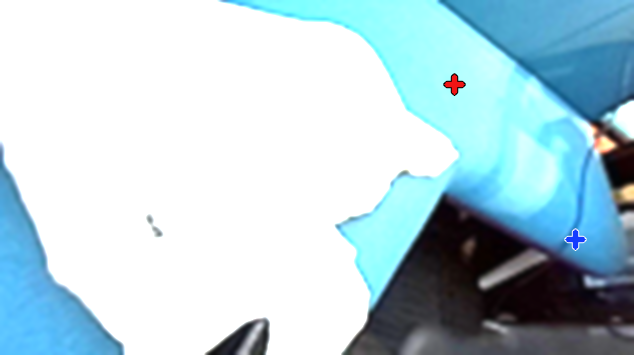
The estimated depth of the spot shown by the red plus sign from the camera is 73 cm.
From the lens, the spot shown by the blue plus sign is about 83 cm away.
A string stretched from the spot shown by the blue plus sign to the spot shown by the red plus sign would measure 50 cm.
